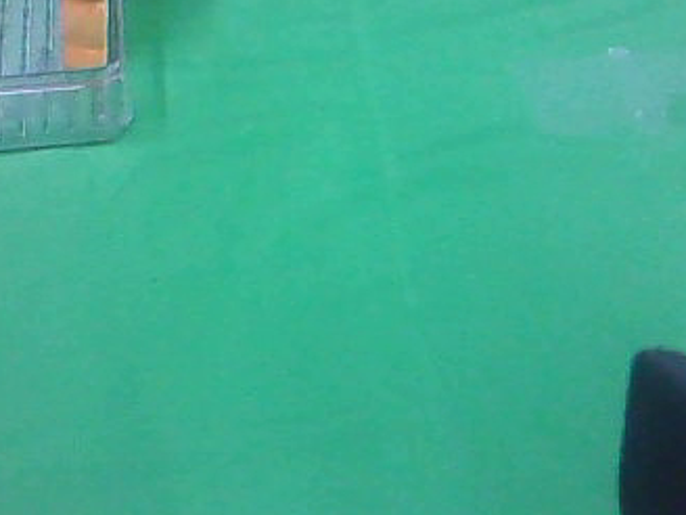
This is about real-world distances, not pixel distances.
The vector from pixel (553, 216) to pixel (9, 308) has a length of 0.22 metres.
The 3D distance between pixel (645, 59) and pixel (300, 168) comes to 0.17 metres.
The camera sees pixel (553, 216) at a depth of 0.44 metres.
Comparing pixel (507, 308) with pixel (645, 59), the nearer to the camera is pixel (507, 308).
Relative to the camera, pixel (628, 237) sits at a depth of 0.43 metres.
Seen from the camera, pixel (300, 168) lies at a depth of 0.44 metres.
